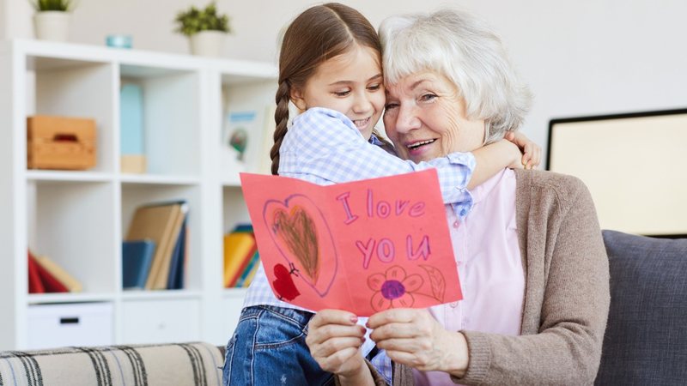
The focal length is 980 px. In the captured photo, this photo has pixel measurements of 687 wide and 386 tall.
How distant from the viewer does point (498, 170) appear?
5.30 feet

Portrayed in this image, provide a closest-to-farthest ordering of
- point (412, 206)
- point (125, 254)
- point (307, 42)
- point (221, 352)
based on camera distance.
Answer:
point (412, 206) → point (307, 42) → point (221, 352) → point (125, 254)

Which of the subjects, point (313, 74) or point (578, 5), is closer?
point (313, 74)

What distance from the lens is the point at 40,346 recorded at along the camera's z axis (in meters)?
3.43

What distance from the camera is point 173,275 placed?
383cm

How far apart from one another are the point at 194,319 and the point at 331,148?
2.42m

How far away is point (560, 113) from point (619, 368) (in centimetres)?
172

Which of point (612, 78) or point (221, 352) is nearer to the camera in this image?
point (221, 352)

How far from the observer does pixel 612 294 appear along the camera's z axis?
5.76ft

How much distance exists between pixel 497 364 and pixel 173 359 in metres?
0.77

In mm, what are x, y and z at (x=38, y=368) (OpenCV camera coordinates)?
(-509, 293, 1628)

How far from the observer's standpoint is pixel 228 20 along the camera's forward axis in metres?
4.08

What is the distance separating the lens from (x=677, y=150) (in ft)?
9.69

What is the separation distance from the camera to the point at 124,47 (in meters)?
3.74

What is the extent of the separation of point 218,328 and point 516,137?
239 cm

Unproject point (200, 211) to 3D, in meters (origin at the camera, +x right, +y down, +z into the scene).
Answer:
(-0.56, 0.07, 3.83)

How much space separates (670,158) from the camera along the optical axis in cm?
297

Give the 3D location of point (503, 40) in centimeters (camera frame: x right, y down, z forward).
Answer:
(28, -26, 168)

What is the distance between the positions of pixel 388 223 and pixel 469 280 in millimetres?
396

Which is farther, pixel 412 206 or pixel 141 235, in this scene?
pixel 141 235

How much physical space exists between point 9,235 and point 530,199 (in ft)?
7.64

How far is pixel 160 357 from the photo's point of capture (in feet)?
6.01

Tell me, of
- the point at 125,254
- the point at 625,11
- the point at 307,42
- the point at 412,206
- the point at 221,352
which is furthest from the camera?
the point at 125,254
